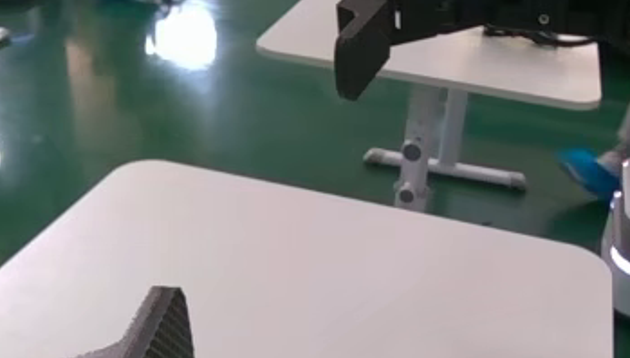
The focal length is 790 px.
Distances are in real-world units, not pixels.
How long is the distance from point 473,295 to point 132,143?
1.931 metres

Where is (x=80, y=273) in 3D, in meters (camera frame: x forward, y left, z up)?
(0.785, 0.227, -0.094)

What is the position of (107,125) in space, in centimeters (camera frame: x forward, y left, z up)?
(266.1, 66.9, 16.6)

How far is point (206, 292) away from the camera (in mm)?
767

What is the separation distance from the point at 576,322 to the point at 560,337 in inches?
1.26

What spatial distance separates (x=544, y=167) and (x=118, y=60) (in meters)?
1.674

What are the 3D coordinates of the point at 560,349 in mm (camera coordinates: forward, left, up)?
(713, -232, -161)

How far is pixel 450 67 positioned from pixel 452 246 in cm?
58.9

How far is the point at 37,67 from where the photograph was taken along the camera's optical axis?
3.054 meters

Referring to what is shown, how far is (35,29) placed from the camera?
340.9 centimetres

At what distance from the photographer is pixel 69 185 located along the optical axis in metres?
2.312

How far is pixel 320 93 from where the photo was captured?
9.762ft

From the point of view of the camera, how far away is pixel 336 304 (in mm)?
760

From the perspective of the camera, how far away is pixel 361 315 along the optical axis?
0.747 meters

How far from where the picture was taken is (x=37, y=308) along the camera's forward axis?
738 millimetres

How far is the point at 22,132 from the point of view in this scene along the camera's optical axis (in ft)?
8.464
